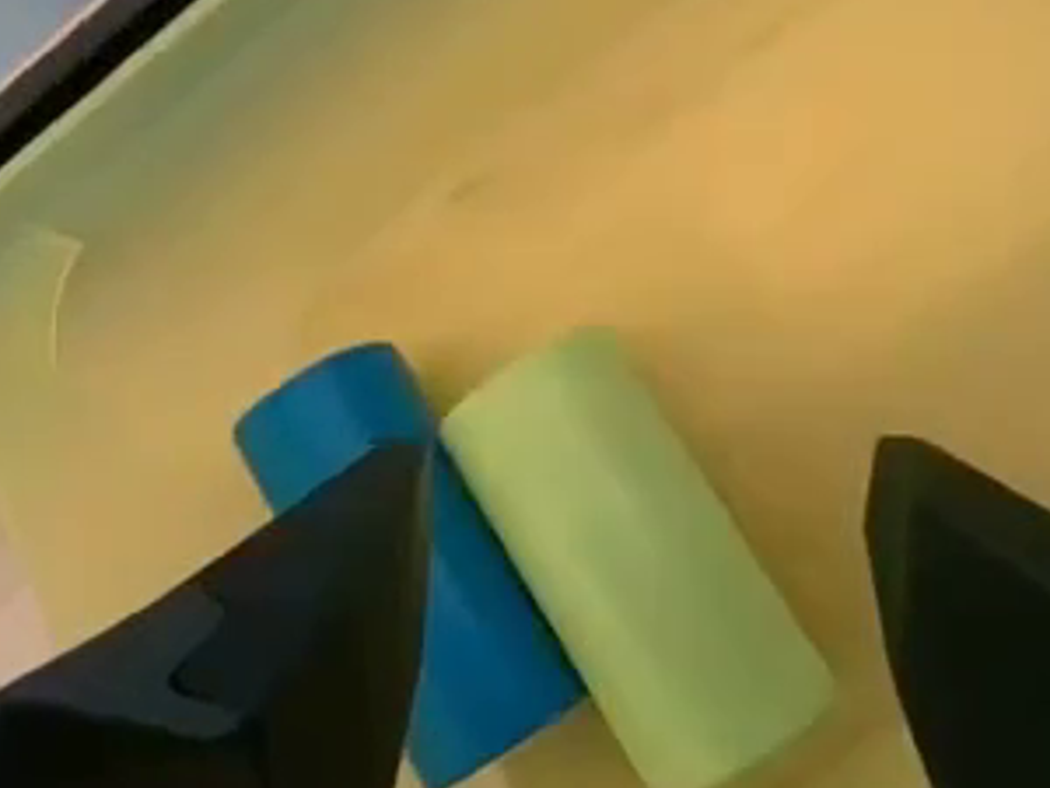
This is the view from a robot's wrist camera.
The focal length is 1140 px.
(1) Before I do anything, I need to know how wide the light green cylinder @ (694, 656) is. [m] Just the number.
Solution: 0.028
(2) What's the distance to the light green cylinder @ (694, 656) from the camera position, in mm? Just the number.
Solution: 144
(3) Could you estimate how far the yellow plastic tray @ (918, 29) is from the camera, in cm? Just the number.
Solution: 17.0
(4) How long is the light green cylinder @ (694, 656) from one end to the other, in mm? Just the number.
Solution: 60
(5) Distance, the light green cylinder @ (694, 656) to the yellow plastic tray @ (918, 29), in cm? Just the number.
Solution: 9.8
